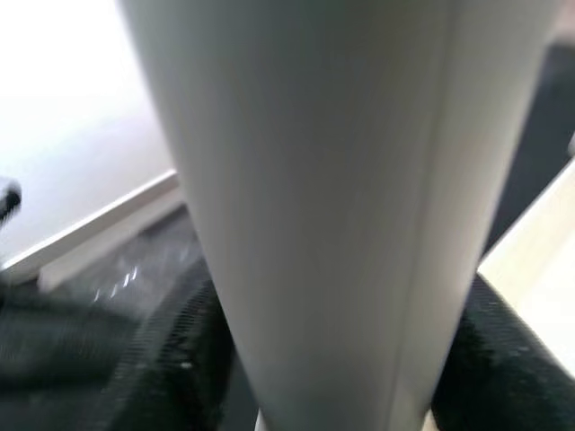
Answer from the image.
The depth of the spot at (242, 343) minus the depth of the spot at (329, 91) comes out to 22 mm.
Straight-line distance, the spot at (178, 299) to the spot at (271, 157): 36 mm.
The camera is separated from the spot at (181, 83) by 47 mm.
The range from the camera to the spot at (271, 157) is 46 mm.
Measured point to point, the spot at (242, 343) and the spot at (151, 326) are 16 mm apart.
